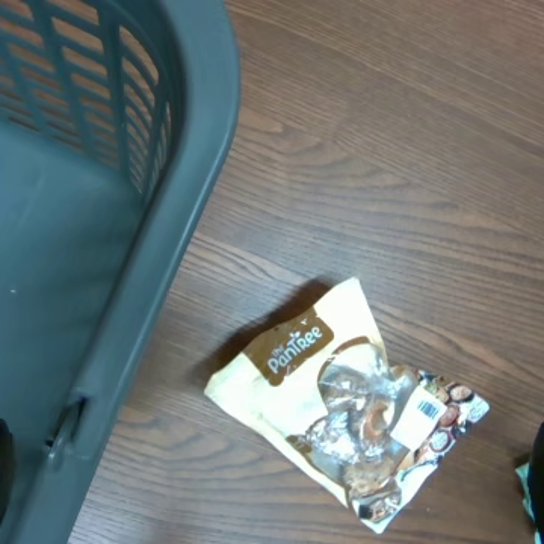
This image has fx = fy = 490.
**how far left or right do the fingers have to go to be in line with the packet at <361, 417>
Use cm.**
8 centimetres right.

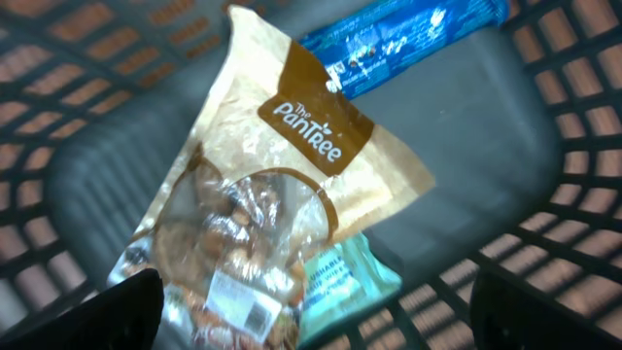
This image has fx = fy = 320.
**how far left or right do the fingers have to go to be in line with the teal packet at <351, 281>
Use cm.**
3 centimetres right.

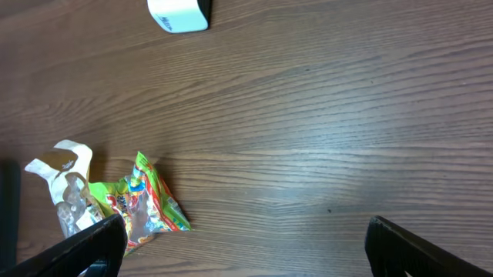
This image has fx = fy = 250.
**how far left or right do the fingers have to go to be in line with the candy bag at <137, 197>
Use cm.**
16 centimetres left.

